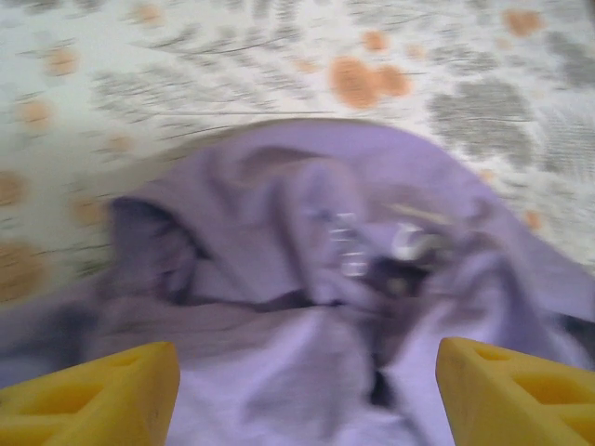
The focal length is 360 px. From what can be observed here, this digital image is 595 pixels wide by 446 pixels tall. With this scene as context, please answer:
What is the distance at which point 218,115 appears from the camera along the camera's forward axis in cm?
23.0

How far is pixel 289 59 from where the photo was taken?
266 millimetres

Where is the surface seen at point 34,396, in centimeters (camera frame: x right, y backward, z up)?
(-4.9, -6.7, -3.2)

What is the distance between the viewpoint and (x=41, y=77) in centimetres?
19.1

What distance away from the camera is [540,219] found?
34.7 centimetres

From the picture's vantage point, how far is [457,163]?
0.900 feet

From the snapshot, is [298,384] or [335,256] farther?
[335,256]

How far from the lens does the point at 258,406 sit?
159 mm

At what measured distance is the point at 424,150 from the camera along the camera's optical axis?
26.5 cm

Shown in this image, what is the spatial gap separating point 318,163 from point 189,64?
0.371 ft

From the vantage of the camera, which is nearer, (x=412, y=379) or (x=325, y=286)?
(x=412, y=379)

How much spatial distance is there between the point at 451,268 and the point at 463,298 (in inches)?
0.66

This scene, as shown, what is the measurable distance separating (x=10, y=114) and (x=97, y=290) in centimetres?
10.4

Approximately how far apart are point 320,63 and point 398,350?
21.6cm

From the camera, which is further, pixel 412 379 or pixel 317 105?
pixel 317 105

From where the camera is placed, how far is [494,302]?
0.169m

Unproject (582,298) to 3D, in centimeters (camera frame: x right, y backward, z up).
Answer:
(18.6, -23.6, -5.0)

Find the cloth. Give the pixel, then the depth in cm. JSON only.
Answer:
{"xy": [308, 307], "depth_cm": 18.1}
